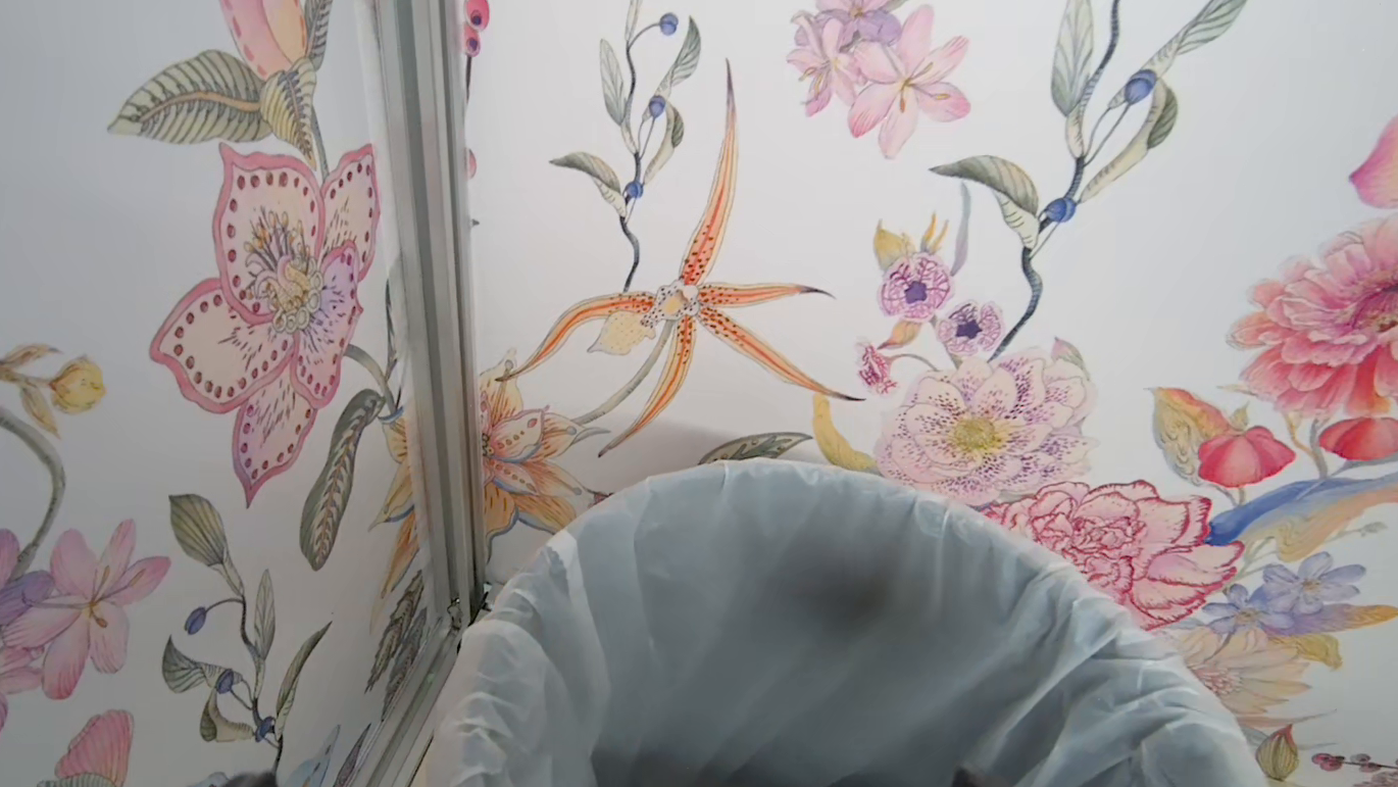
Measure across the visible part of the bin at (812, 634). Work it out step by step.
True span: about 24.4 cm
Opposite edges: (436, 756), (1252, 756)
Apparent span = 1252 - 436 = 816 px
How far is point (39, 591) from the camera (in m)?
0.25
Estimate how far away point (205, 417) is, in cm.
30.4
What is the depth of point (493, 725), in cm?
20.7
